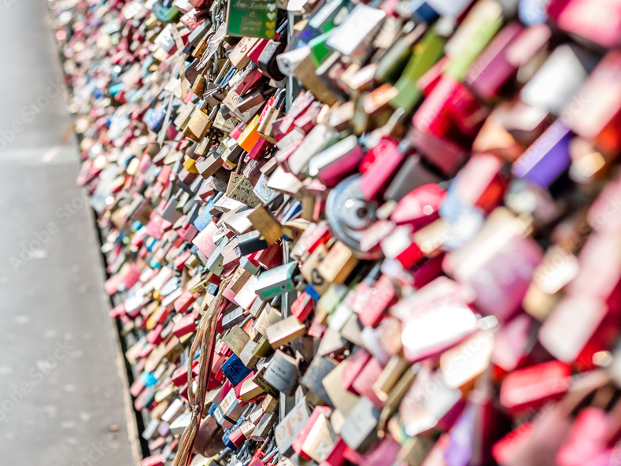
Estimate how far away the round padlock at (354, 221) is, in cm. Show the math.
Edges: (357, 173), (358, 258)
Actual size: about 7.2 cm
Size in pixels = sqrt((358 - 357)^2 + (258 - 173)^2) = 85 px
Focal length: about 1910 px
Distance = focal length * actual size / size in pixels = 1910 * 7.2 / 85 = 161.8 cm
